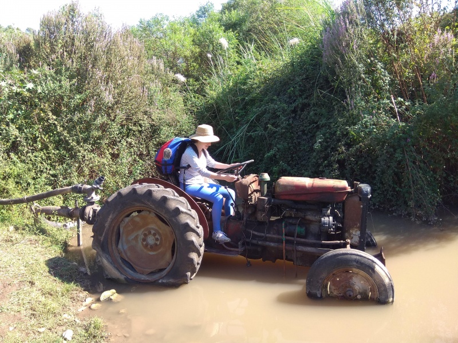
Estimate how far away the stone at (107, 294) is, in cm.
453.5
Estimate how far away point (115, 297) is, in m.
4.54
